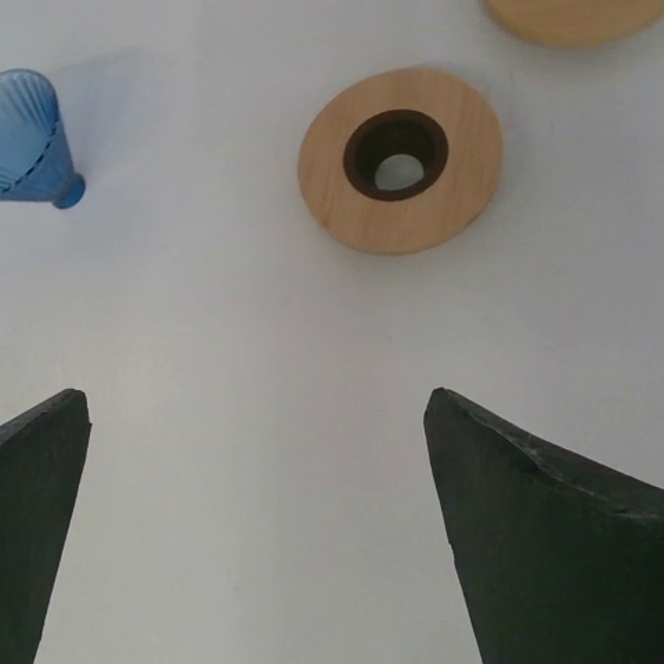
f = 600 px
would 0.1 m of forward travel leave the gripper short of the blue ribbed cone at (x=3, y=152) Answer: Yes
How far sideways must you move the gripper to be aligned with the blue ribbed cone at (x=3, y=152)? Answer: 17.8 cm left to line up with the blue ribbed cone at (x=3, y=152).
